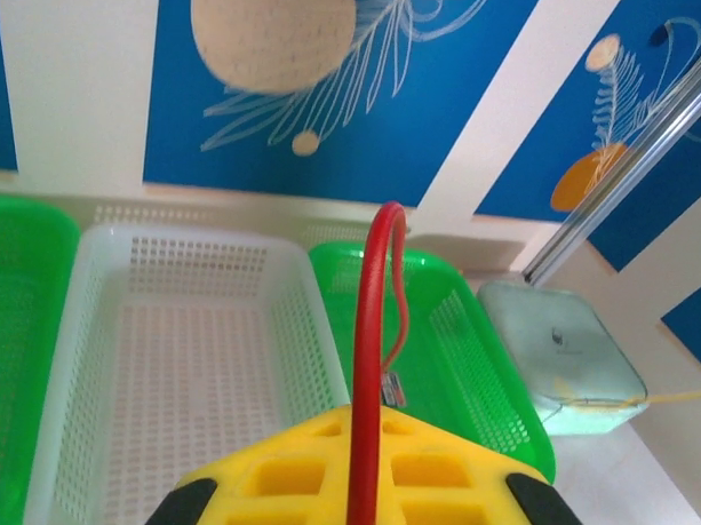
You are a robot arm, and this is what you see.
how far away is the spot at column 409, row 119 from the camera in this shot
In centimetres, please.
61.0
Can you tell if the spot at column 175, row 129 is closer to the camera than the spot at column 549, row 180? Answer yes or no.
yes
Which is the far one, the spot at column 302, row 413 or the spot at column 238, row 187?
spot at column 238, row 187
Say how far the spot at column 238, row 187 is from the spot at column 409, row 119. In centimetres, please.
24.9
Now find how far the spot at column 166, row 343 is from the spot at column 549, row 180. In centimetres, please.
68.5
